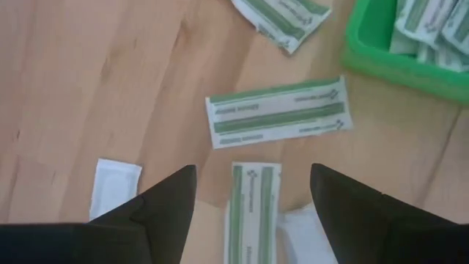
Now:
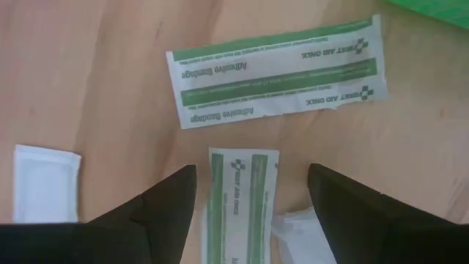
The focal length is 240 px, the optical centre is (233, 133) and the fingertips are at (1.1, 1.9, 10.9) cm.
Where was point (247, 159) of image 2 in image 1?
[259, 170]
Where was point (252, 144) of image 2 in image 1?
[262, 159]
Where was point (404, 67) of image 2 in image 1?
[364, 107]
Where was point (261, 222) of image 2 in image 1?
[269, 217]
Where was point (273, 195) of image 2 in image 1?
[277, 197]
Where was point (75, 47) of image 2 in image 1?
[144, 93]
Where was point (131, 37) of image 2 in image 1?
[182, 87]
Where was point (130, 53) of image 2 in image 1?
[181, 98]
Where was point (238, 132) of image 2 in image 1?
[252, 151]
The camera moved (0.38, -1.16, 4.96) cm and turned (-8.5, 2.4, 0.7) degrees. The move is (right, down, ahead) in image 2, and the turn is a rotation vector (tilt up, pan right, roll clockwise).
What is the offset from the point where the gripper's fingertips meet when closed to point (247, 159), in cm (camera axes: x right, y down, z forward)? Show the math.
Match in image 1: (259, 170)
Lens distortion: small
With the camera's turn undone = (259, 170) rotated by (8.5, -2.4, -0.7) degrees = (249, 134)
Shift in y = 134 - 159 = -25 px
Pixels from centre = 134 - 133 = 1 px
Depth = (focal length * move down - pixels from centre * move ahead) / shift = (240 * (-1.16) - 1 * 4.96) / (-25) = (-278.4 - 4.96) / (-25) = -283.36 / (-25) = 11.3 cm
Right of the camera = (x - centre x) * depth / focal length = (247 - 233) * 11.3 / 240 = 0.7 cm
Down from the camera = (y - centre y) * depth / focal length = (159 - 133) * 11.3 / 240 = 1.2 cm
From the fingertips = (right, down, depth) - fingertips = (0.7, 1.2, 11.3) - (1.1, 1.9, 10.9) = (-0.4, -0.7, 0.4) cm
Between the fingers? maybe
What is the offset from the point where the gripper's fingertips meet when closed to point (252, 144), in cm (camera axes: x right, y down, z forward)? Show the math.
Match in image 1: (262, 159)
Lens distortion: small
With the camera's turn undone = (262, 159) rotated by (8.5, -2.4, -0.7) degrees = (252, 123)
Shift in y = 123 - 144 = -21 px
Pixels from centre = 123 - 133 = -10 px
Depth = (focal length * move down - pixels from centre * move ahead) / shift = (240 * (-1.16) - (-10) * 4.96) / (-21) = (-278.4 - (-49.6)) / (-21) = -228.8 / (-21) = 10.9 cm
Right of the camera = (x - centre x) * depth / focal length = (252 - 233) * 10.9 / 240 = 0.9 cm
Down from the camera = (y - centre y) * depth / focal length = (144 - 133) * 10.9 / 240 = 0.5 cm
From the fingertips = (right, down, depth) - fingertips = (0.9, 0.5, 10.9) - (1.1, 1.9, 10.9) = (-0.2, -1.4, 0.0) cm
Between the fingers? maybe
